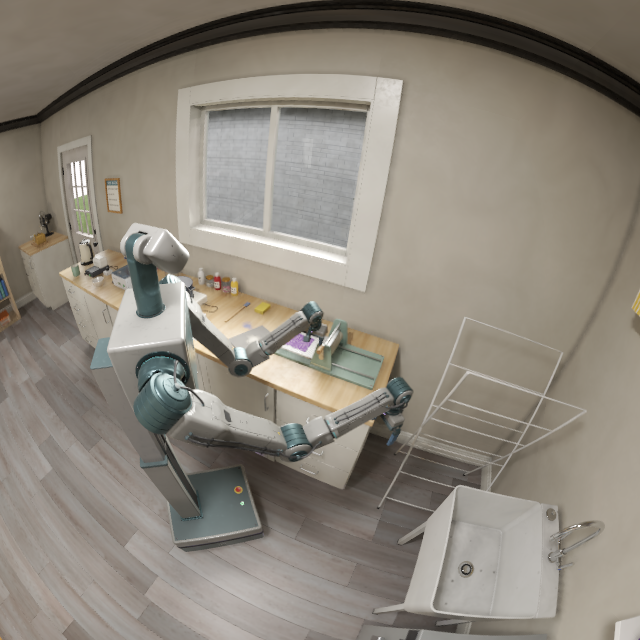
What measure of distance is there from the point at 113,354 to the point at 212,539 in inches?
50.38

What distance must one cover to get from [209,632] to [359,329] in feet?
6.767

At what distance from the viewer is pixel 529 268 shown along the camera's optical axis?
120.9cm

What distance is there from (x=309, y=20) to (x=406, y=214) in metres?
1.176

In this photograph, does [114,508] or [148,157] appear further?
[148,157]

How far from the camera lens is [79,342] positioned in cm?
255.0

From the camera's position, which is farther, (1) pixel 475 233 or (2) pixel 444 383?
(2) pixel 444 383

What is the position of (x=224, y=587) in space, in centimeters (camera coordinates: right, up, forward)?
(-54.2, -151.8, 111.9)

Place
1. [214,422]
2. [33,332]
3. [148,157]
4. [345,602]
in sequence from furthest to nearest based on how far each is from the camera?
1. [33,332]
2. [148,157]
3. [345,602]
4. [214,422]

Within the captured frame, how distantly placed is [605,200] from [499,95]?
0.717 metres

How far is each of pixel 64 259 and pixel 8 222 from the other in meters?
1.198

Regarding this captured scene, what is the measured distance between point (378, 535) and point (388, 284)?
1575 millimetres

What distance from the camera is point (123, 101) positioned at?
1573mm

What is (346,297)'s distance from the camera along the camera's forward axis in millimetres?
1726

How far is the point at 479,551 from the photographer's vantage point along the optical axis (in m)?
0.972

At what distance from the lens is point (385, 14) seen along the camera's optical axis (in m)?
0.808

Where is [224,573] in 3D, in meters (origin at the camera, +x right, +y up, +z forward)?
(-0.552, -1.466, 1.195)

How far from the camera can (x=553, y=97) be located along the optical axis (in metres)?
0.753

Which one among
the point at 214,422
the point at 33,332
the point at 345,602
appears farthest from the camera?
the point at 33,332

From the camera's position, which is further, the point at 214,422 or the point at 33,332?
the point at 33,332

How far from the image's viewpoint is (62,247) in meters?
2.818

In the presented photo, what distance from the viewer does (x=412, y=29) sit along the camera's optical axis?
834 millimetres

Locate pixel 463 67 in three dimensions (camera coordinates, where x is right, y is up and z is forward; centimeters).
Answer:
(64.8, 114.1, 87.0)
